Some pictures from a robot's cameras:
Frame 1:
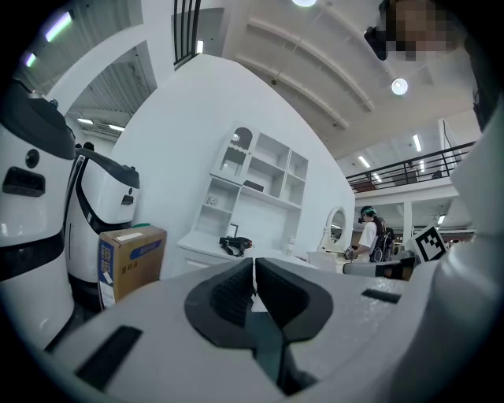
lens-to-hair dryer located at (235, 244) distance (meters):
0.82
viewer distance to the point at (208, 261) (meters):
0.58
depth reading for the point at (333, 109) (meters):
3.87
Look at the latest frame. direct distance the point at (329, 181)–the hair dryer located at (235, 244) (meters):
1.90
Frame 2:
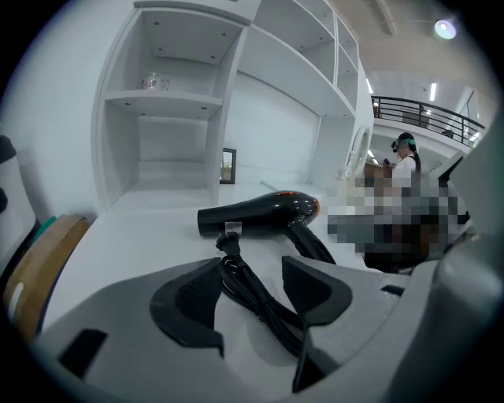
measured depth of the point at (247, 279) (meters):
0.11
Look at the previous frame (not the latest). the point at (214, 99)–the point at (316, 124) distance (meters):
5.20
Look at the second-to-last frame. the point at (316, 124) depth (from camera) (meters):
4.55
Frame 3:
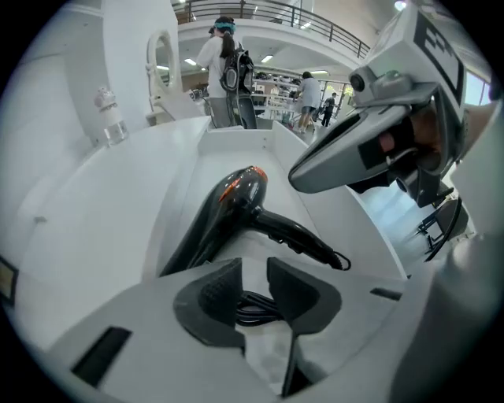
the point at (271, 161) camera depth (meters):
0.40
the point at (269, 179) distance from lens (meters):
0.33
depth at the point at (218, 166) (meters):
0.36
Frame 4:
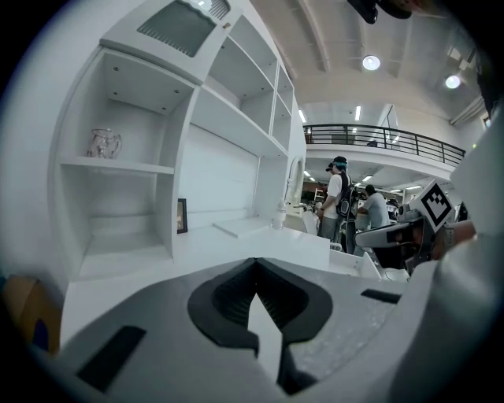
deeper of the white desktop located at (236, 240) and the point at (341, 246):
point at (341, 246)
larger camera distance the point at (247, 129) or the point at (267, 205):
point at (267, 205)
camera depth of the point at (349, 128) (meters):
3.05
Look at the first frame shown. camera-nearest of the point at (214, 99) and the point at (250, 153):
point at (250, 153)
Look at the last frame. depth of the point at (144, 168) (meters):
0.20
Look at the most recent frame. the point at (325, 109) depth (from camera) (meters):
3.36
